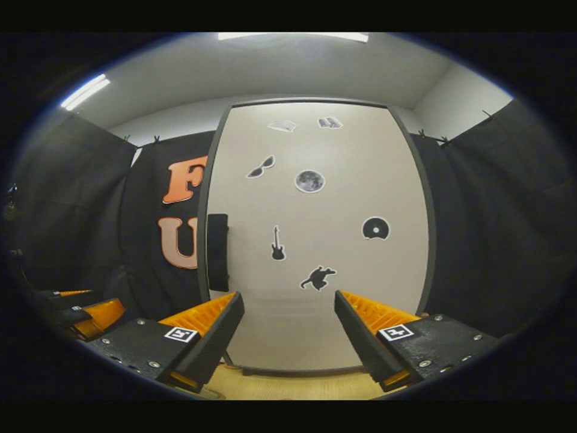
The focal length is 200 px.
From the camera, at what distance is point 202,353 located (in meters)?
0.061

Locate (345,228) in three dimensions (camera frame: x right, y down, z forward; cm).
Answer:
(7.8, 1.9, 25.4)

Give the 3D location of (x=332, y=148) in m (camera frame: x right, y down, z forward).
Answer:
(0.071, -0.127, 0.288)

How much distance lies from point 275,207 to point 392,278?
0.206 meters

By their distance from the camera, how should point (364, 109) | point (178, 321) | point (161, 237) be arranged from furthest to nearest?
point (161, 237)
point (364, 109)
point (178, 321)

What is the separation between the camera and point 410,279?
0.742 feet

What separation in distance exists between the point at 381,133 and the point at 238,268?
1.153 ft

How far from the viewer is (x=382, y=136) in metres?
0.286

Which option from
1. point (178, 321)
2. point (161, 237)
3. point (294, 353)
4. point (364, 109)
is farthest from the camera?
point (161, 237)

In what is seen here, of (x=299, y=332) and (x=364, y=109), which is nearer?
(x=299, y=332)

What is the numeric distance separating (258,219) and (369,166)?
19.5cm

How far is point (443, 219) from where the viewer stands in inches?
31.24

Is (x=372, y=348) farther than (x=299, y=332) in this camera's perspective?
No

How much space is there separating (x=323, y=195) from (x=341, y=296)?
0.561 ft

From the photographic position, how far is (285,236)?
0.257 meters

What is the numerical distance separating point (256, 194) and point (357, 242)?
0.163 m

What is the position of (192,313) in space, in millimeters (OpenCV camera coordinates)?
(-62, 71, 98)

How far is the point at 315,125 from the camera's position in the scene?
30.5cm

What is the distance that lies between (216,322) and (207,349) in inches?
1.09

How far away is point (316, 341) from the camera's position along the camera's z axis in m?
0.221

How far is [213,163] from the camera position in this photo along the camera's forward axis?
29.6 centimetres

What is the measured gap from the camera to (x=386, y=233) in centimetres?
24.6

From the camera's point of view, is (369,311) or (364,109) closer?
(369,311)
